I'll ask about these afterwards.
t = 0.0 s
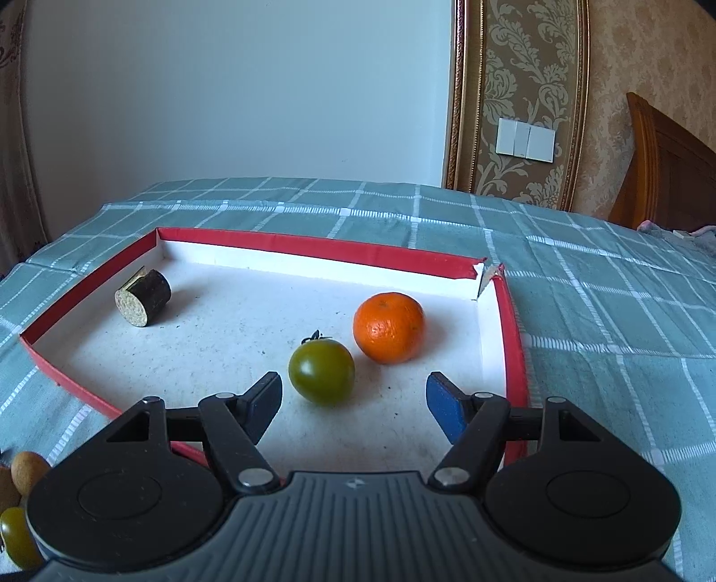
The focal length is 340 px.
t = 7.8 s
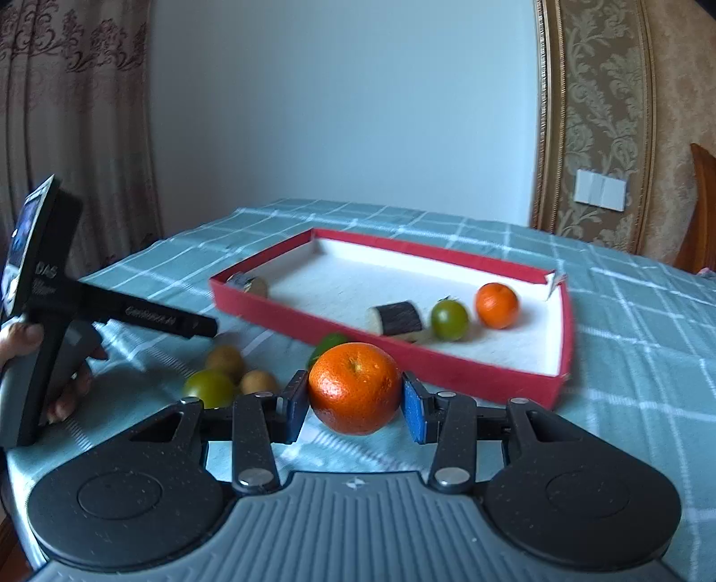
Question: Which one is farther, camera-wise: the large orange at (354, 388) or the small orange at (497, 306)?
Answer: The small orange.

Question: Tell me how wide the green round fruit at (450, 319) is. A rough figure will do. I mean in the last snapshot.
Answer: 33 mm.

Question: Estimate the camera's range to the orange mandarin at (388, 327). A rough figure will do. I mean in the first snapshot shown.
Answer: 186 mm.

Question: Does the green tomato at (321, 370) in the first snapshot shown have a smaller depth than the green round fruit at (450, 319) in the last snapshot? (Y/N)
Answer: Y.

